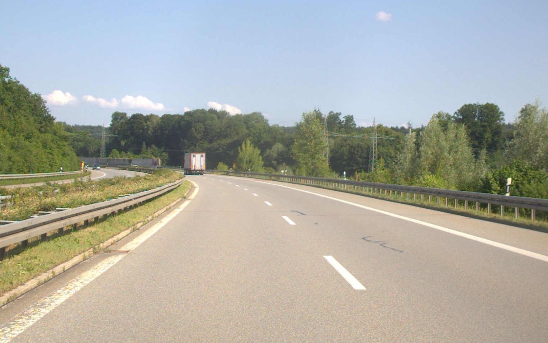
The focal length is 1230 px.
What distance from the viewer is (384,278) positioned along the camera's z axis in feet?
56.2

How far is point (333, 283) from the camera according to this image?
1639 centimetres

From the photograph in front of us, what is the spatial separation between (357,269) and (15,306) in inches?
263

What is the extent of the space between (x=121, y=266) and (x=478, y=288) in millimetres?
6021

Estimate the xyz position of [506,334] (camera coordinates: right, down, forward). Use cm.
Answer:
(216, 151, 1146)

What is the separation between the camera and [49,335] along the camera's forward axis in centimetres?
1116

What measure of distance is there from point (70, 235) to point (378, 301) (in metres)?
10.5

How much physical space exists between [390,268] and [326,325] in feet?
23.2

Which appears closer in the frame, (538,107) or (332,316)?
(332,316)

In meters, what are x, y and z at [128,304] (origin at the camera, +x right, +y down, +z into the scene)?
(-1.63, 1.47, 13.69)

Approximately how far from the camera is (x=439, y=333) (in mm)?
11473

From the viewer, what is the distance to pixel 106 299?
1420 centimetres

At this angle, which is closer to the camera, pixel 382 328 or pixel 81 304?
pixel 382 328

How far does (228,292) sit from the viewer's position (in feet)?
49.2

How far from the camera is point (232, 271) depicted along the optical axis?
59.6 ft

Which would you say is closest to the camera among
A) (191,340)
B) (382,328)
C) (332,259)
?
(191,340)

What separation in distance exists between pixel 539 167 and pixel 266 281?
38.1 metres

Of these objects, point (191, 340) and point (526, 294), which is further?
point (526, 294)

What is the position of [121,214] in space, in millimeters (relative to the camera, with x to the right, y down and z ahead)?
(-3878, 1102, 31233)

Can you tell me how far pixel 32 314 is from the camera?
12750mm

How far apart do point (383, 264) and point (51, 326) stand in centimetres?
883

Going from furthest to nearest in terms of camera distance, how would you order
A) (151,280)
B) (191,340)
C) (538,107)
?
(538,107) → (151,280) → (191,340)

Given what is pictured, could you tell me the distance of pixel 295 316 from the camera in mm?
12603
